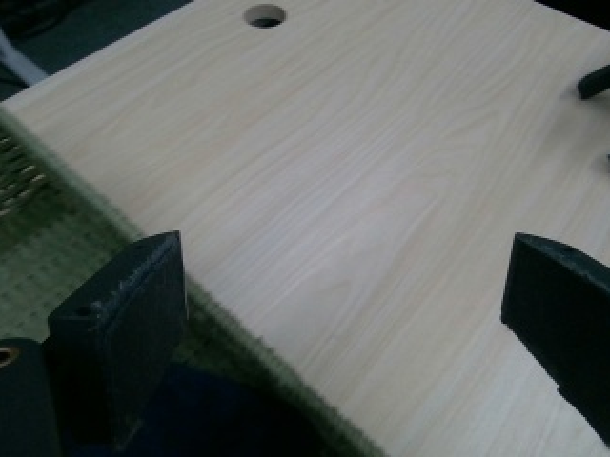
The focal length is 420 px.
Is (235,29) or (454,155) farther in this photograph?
(235,29)

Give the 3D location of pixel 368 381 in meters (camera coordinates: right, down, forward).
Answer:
(0.041, 0.099, 0.266)

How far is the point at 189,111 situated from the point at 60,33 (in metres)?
1.603

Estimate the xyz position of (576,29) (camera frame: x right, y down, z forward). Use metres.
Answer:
(0.316, -0.232, 0.474)

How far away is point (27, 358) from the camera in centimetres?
6.1

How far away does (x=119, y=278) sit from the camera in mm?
74

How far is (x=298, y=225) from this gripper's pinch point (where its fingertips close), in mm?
214

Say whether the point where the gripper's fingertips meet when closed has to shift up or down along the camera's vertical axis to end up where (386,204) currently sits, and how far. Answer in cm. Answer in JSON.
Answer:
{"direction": "up", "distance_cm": 2.7}

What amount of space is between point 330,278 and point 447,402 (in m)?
0.111

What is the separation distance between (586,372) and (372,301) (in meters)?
0.221

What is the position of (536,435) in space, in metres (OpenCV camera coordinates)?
(0.143, 0.127, 0.251)

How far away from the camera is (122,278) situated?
7.4cm

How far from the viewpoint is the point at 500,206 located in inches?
13.40

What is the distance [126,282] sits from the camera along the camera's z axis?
73mm

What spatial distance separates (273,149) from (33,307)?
0.716ft

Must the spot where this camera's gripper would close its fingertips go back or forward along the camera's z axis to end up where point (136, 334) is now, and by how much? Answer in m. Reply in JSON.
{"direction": "back", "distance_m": 0.040}

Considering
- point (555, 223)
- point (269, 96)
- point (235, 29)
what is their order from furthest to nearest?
1. point (235, 29)
2. point (269, 96)
3. point (555, 223)

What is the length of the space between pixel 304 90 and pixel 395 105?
91mm

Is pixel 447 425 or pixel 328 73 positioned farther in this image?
pixel 328 73

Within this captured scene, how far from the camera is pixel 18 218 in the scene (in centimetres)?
31.9

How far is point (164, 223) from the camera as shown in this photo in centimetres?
32.7

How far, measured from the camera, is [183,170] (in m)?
0.355

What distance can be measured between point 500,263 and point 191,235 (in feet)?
0.778

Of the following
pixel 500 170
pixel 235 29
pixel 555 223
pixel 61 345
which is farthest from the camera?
pixel 235 29

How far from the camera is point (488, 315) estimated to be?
291 millimetres

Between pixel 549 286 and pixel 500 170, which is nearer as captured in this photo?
pixel 549 286

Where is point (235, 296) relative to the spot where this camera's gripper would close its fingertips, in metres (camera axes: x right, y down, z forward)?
(-0.060, 0.041, 0.181)
